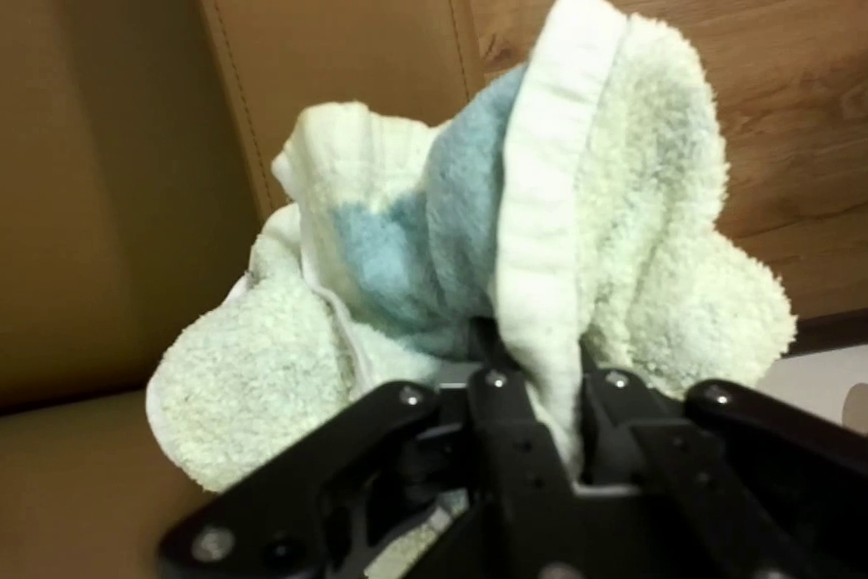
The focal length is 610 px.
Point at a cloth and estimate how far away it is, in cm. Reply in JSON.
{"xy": [521, 215], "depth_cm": 13.2}
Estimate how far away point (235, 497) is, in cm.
9.3
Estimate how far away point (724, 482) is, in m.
0.090
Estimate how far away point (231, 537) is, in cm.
8.4
